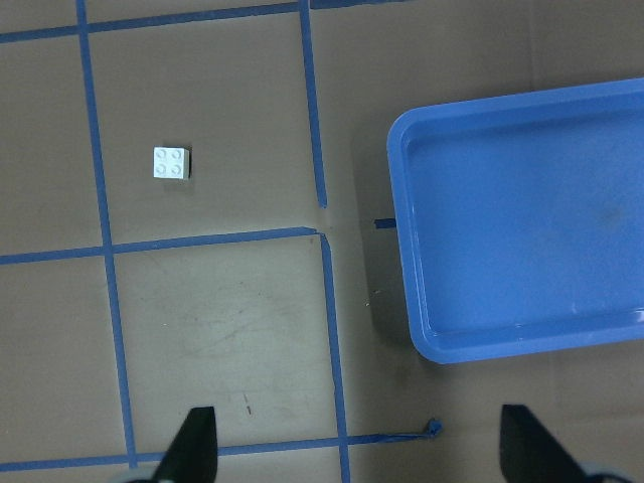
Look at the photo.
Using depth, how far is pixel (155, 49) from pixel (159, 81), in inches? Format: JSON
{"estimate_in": 1.3}
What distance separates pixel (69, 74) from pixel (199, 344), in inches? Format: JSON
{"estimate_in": 12.9}
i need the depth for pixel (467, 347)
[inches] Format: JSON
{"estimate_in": 19.2}
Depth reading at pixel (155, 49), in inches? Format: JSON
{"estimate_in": 19.9}
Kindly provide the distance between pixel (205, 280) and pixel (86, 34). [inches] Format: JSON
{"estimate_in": 11.7}
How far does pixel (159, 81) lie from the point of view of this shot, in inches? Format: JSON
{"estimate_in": 20.0}
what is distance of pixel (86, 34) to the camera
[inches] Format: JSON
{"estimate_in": 19.9}
